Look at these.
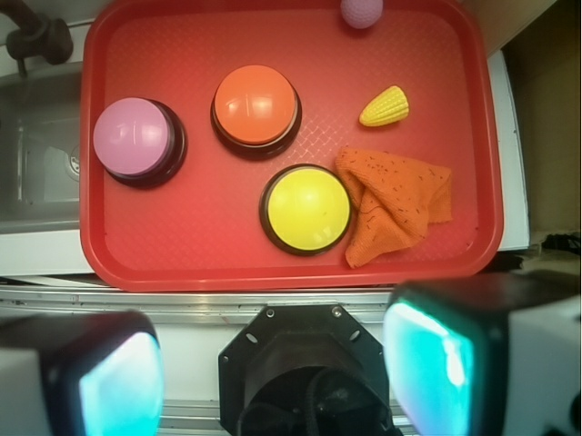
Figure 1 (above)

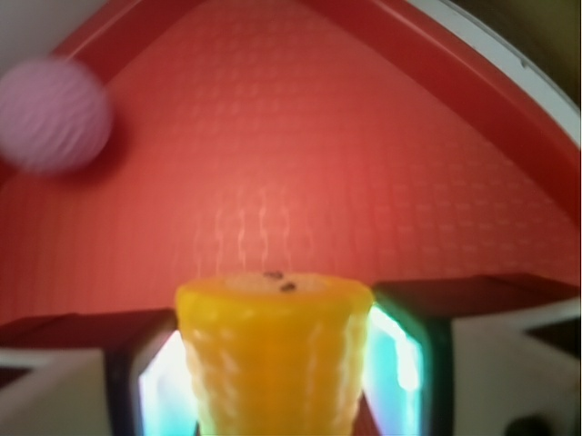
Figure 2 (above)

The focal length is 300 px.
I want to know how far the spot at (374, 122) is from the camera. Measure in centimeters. 12.4 centimetres from the camera.
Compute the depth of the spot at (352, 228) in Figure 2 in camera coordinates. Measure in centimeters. The camera is 11.5 centimetres from the spot at (352, 228) in Figure 2.
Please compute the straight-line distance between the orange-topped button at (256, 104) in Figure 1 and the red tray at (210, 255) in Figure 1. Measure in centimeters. Estimated: 14.6 centimetres.
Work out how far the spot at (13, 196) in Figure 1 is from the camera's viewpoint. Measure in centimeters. Its depth is about 28.8 centimetres.
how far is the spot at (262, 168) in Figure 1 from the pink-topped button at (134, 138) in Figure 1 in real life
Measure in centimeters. Approximately 11.8 centimetres.
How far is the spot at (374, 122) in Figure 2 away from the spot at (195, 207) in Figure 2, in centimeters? My estimate is 8.1 centimetres.
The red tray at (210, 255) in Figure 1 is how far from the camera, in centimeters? It's about 28.8 centimetres away.
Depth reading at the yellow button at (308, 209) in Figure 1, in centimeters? The camera is 25.9 centimetres from the yellow button at (308, 209) in Figure 1.
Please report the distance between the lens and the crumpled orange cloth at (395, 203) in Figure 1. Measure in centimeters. The camera is 25.4 centimetres from the crumpled orange cloth at (395, 203) in Figure 1.
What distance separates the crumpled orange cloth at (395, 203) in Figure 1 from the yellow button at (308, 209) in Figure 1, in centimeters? ~7.4 centimetres
